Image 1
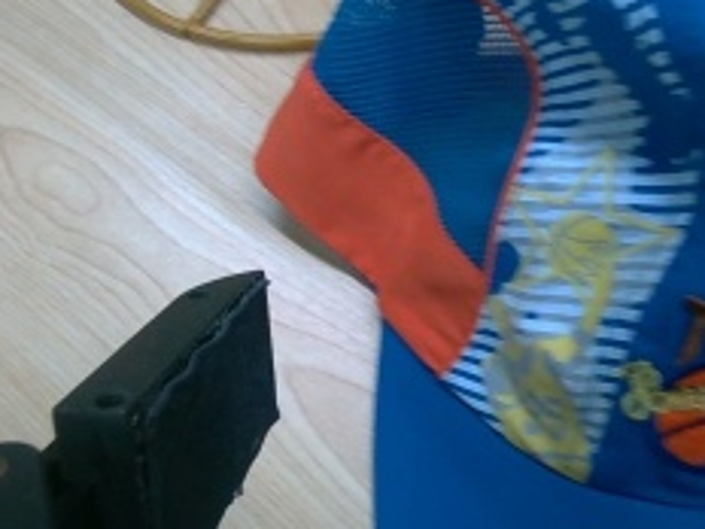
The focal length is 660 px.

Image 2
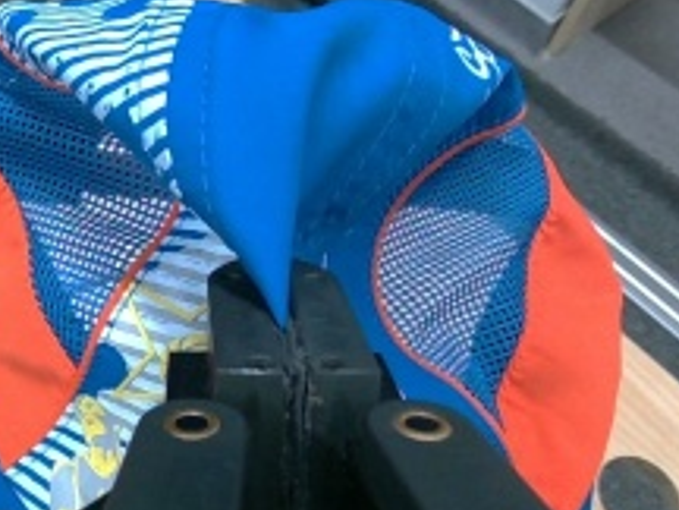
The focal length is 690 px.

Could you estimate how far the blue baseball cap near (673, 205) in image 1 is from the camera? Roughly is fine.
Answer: Roughly 0.12 metres.
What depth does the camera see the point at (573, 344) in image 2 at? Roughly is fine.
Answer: Roughly 0.14 metres.
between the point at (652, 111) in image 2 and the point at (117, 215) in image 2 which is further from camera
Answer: The point at (652, 111) in image 2.
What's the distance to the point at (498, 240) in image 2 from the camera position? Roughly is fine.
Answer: Roughly 0.14 metres.
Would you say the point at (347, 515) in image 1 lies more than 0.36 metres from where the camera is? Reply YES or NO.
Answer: NO.
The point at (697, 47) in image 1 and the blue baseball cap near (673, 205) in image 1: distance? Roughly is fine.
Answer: Roughly 0.03 metres.
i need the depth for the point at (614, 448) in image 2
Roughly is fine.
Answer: Roughly 0.46 metres.
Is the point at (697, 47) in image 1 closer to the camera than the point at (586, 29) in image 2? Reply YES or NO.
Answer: YES.
